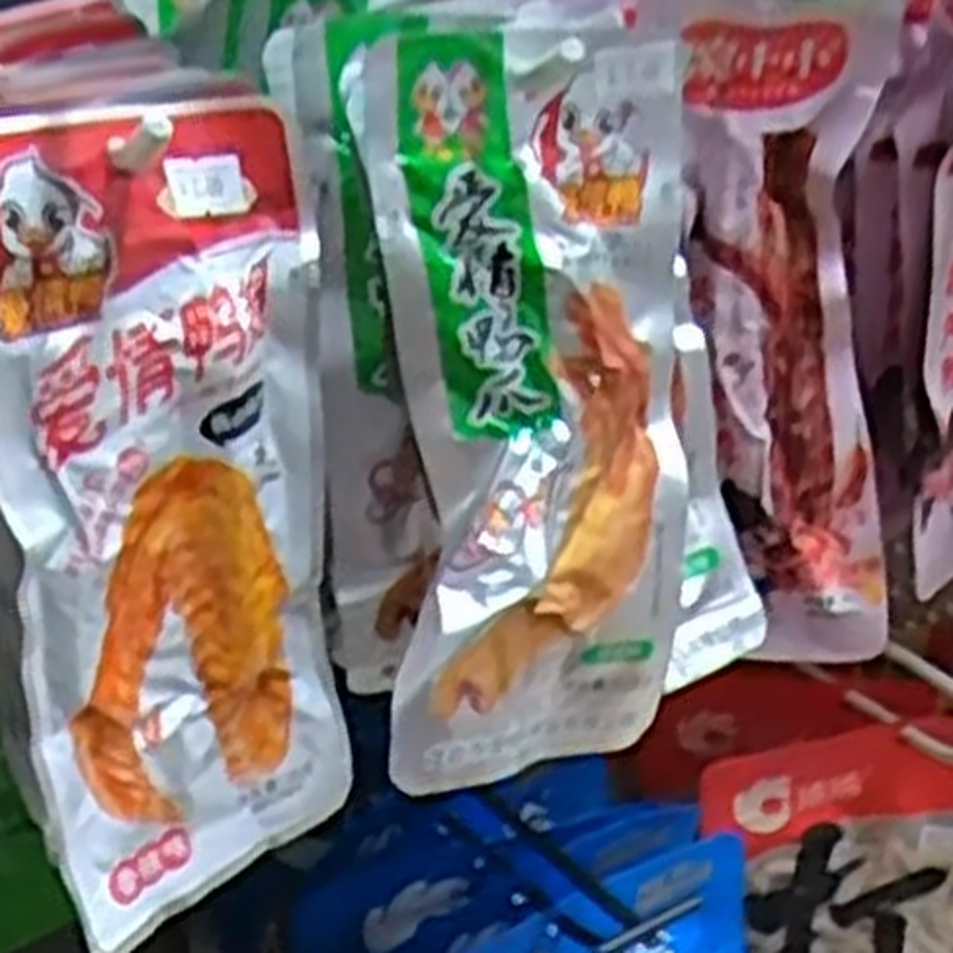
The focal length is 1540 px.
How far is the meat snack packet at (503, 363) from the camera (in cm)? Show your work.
Edges: (518, 24), (528, 770)
Physical span: about 19.0 cm
Apparent span = sqrt((528 - 518)^2 + (770 - 24)^2) = 746 px
Depth = focal length * physical span / apparent span = 1540 * 19.0 / 746 = 39.2 cm
